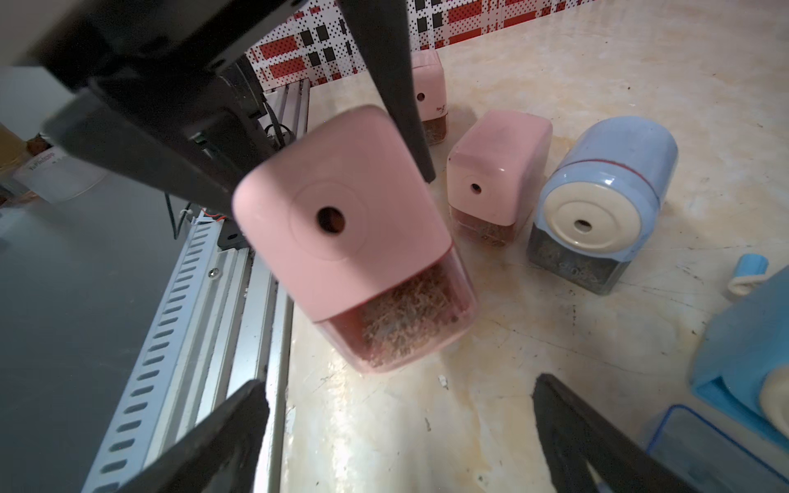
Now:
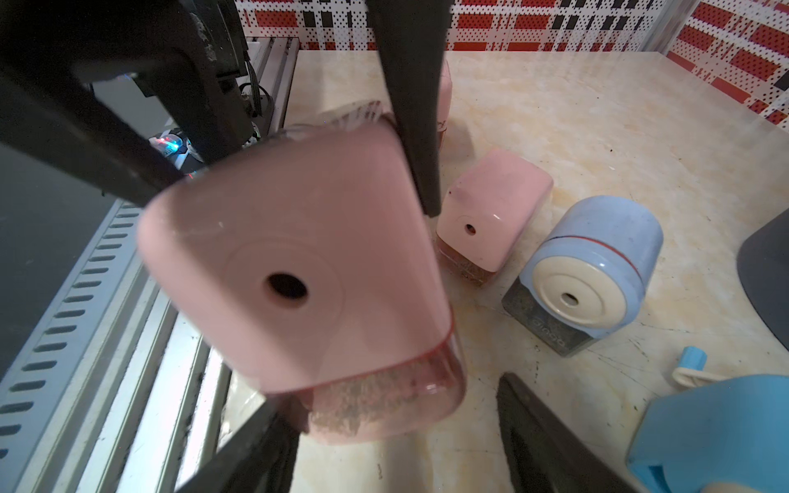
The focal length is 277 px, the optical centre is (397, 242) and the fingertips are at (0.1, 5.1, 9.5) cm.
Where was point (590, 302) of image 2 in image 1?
[602, 222]
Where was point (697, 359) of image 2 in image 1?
[755, 265]
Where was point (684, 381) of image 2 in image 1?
[742, 290]
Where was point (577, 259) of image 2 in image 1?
[579, 182]
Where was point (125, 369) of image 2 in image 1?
[207, 369]
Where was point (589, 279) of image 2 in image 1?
[594, 197]
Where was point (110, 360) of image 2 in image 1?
[196, 363]
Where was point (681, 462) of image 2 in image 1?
[738, 366]
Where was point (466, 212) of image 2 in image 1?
[468, 172]
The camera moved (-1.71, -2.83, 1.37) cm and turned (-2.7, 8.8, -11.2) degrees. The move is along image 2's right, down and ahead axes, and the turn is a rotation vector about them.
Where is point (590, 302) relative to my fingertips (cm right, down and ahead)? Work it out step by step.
In image 1: (602, 222)
Lens distortion: small, but non-square pixels can throw off triangulation
Depth by eye ≈ 14.9 cm
Right of the camera ≈ 10.4 cm
Down from the camera ≈ 3.0 cm
From the fingertips = (right, down, depth) − fingertips = (10.4, 3.0, 14.9) − (0.1, 5.1, 9.5) = (10.3, -2.1, 5.4) cm
Between the fingers? no
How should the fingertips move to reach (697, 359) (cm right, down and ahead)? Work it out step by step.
In image 1: (755, 265)
Lens distortion: small, but non-square pixels can throw off triangulation
Depth by eye ≈ 17.6 cm
Right of the camera ≈ 19.2 cm
Down from the camera ≈ 7.0 cm
From the fingertips = (right, down, depth) − fingertips = (19.2, 7.0, 17.6) − (0.1, 5.1, 9.5) = (19.1, 1.9, 8.1) cm
Between the fingers? no
